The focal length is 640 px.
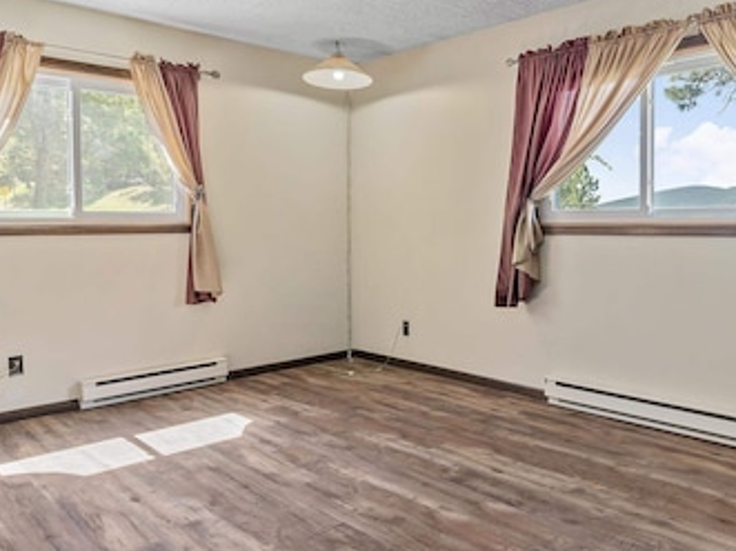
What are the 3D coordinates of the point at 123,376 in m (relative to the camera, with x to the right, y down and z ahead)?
(-1.58, 0.66, 4.58)

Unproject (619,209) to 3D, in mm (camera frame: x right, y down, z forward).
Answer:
(1566, -408, 3799)

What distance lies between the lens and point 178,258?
15.9 ft

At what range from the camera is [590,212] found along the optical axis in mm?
3956

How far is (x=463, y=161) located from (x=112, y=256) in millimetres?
2499

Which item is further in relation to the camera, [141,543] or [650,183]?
[650,183]

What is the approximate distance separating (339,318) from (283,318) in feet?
1.84

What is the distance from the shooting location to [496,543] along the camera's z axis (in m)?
2.40

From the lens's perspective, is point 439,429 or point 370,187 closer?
point 439,429

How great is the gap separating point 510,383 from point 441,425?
85cm

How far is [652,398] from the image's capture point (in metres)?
3.59

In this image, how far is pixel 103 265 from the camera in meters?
4.54

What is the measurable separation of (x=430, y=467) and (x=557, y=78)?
249 cm

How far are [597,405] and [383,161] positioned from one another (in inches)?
105

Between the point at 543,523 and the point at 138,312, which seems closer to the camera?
the point at 543,523

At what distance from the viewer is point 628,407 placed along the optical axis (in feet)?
12.1

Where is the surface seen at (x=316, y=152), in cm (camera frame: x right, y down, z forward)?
(-40, -105, 552)

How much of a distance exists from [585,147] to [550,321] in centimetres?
116

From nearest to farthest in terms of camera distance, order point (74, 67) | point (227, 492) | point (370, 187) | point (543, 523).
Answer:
point (543, 523)
point (227, 492)
point (74, 67)
point (370, 187)

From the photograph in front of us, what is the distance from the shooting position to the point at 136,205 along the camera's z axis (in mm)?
4721

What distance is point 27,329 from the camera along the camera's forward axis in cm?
429

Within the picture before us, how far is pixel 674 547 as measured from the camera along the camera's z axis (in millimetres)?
2274

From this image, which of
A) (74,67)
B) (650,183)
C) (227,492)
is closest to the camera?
(227,492)
